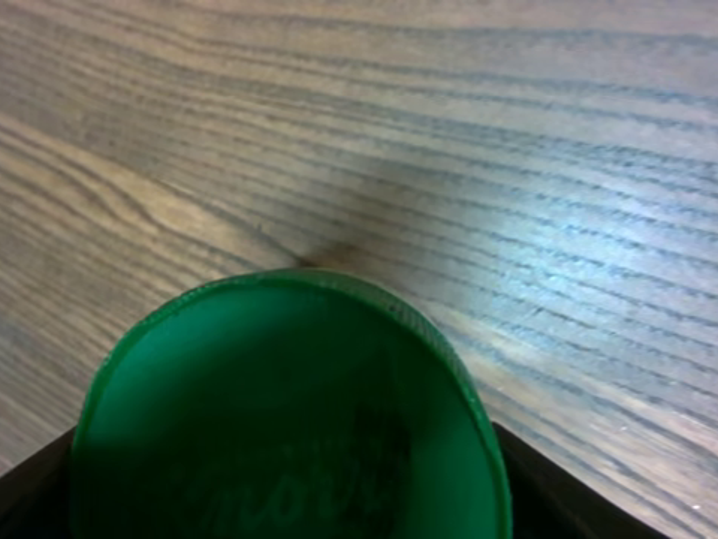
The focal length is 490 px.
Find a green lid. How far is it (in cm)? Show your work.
Position in the image: (286, 424)
Endpoints: (86, 404), (480, 404)
Apparent span = 480 - 86 = 394 px
Physical span ≈ 5.7 cm
Distance from the camera = focal length × physical span / apparent span = 490 × 5.7 / 394 = 7.1 cm
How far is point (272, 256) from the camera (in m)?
0.159
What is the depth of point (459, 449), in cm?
6.6
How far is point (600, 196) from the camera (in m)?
0.136
